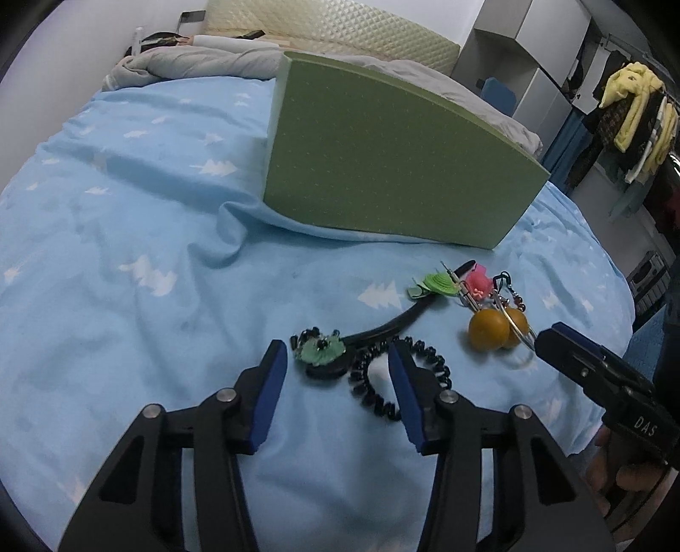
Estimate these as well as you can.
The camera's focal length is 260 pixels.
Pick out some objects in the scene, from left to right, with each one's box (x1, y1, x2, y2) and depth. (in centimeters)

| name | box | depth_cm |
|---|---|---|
| green box | [264, 52, 548, 248] | 13.8 |
| green hair clip | [294, 332, 346, 366] | 12.3 |
| black coiled hair tie | [349, 336, 452, 421] | 12.1 |
| green hair clip | [422, 272, 461, 296] | 16.5 |
| pink hair clip | [464, 264, 493, 301] | 18.5 |
| blue chair | [477, 77, 516, 117] | 117.5 |

